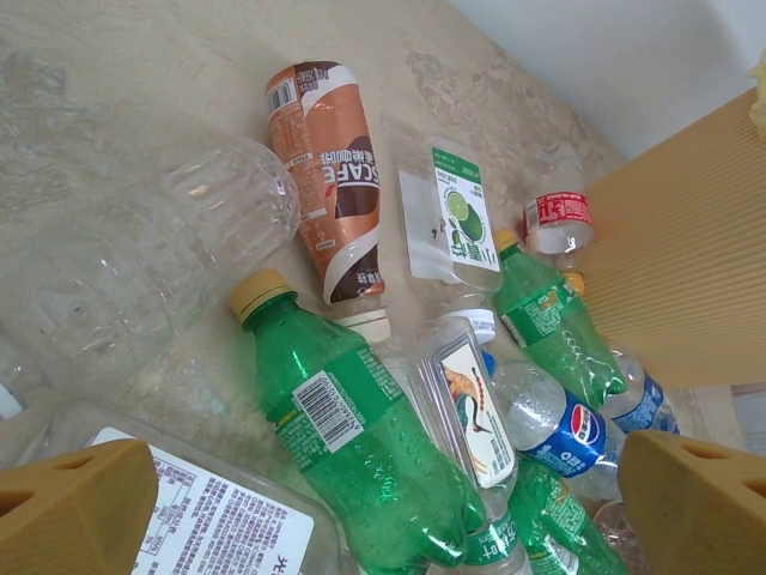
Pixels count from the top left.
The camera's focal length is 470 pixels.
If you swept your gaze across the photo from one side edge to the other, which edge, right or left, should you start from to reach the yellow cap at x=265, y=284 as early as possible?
Left.
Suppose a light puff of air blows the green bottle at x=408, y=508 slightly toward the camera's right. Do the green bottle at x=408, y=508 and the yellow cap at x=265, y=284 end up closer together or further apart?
Further apart.
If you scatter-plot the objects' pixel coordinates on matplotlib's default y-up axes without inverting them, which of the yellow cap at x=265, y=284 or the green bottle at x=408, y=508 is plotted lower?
The yellow cap.
